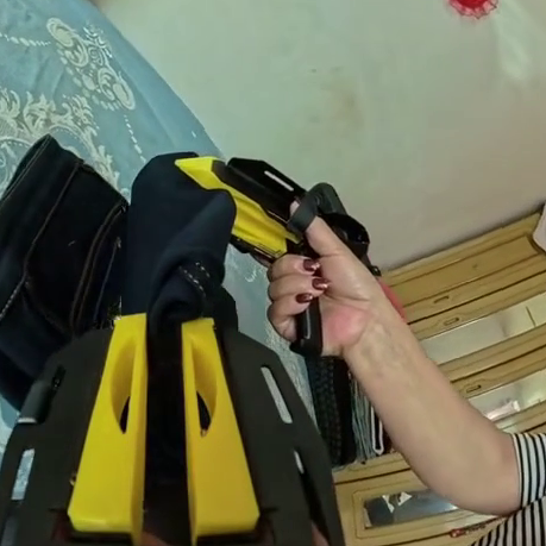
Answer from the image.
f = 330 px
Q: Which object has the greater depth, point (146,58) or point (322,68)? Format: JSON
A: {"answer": "point (322,68)"}
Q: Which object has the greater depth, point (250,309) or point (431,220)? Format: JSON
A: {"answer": "point (431,220)"}
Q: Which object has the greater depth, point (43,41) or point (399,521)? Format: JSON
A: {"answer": "point (399,521)"}
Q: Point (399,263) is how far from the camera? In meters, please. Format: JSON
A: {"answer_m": 2.80}
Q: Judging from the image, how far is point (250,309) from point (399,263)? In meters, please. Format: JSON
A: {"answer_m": 2.12}
